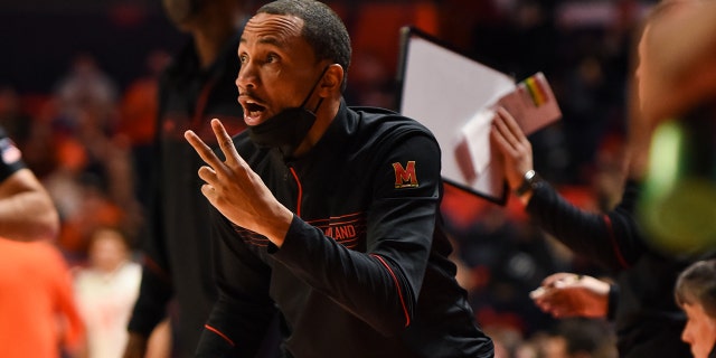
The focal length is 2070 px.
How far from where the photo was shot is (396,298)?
14.6ft

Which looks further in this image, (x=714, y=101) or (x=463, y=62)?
(x=463, y=62)

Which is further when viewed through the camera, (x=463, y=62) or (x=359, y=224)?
(x=463, y=62)

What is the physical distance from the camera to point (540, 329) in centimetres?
1627

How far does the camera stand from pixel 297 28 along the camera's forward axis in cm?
483

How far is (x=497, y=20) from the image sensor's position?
2602 centimetres

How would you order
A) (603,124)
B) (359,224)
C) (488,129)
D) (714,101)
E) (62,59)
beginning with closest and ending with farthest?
(714,101), (359,224), (488,129), (603,124), (62,59)

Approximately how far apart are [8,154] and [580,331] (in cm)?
487

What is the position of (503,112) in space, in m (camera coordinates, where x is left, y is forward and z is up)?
(-0.47, 6.73, 0.22)

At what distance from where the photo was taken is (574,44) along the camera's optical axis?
24797mm

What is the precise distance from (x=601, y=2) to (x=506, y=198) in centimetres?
1980

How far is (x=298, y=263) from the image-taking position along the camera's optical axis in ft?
14.1

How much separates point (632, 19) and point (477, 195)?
1725 centimetres

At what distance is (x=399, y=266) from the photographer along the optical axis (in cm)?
452

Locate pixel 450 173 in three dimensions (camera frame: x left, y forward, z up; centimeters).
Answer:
(-29, 655, 2)

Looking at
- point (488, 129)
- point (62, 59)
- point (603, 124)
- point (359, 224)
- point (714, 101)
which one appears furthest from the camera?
point (62, 59)

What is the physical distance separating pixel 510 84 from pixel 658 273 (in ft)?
2.72

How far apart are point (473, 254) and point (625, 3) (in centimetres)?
648

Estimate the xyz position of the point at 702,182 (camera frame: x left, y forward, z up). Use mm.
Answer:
(-293, 1764, -3)

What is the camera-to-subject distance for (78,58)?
83.9ft

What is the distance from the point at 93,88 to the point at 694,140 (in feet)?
75.6

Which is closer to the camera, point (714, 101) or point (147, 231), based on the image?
point (714, 101)

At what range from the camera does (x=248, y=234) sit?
17.1ft
